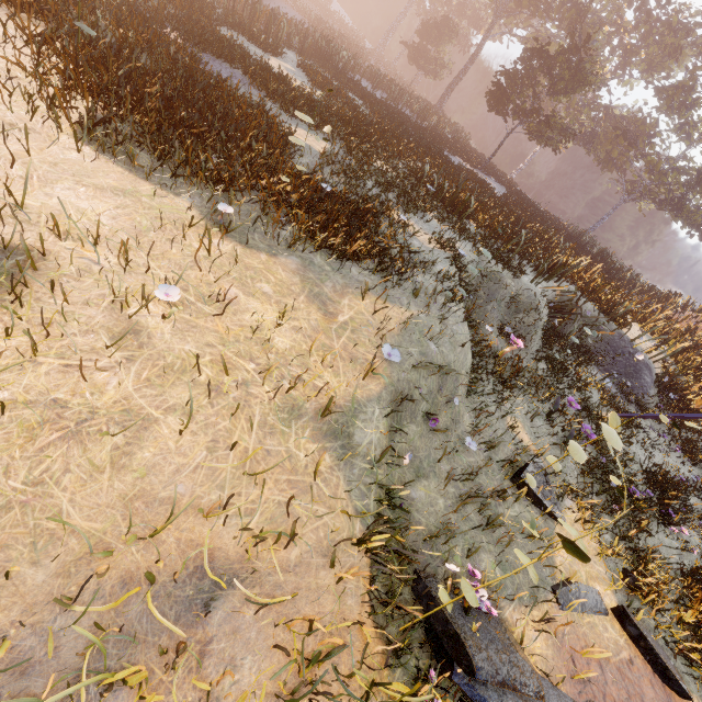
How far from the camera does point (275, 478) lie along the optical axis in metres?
2.84

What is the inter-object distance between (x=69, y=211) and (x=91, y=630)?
3693mm

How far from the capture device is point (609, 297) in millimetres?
16469

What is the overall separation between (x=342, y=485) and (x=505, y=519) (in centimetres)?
304

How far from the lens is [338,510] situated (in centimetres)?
293

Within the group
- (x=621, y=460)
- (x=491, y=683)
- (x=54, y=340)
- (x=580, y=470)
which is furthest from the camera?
(x=621, y=460)

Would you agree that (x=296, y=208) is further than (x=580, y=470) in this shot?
No

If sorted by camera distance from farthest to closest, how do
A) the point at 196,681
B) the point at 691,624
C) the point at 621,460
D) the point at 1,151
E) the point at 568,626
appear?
1. the point at 621,460
2. the point at 691,624
3. the point at 568,626
4. the point at 1,151
5. the point at 196,681

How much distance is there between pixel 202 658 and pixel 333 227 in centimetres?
526

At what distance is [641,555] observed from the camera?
6.12m

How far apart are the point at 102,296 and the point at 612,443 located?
224 inches

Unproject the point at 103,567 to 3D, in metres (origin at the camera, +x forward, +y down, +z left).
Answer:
(1.79, 1.11, 1.26)

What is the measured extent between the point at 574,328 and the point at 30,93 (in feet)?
48.0

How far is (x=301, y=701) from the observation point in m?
2.19

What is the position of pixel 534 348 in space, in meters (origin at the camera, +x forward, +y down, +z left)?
(10.14, -0.08, -5.31)

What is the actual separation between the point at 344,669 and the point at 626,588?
5653 mm

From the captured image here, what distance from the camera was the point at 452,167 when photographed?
17328 mm

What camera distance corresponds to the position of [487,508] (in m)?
5.14

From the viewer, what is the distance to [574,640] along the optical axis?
4.40 metres

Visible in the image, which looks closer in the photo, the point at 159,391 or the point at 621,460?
the point at 159,391

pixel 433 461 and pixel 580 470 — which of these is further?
pixel 580 470

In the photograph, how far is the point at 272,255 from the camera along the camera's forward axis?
471cm

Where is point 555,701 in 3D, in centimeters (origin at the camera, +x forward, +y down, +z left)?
(362, 362, -211)
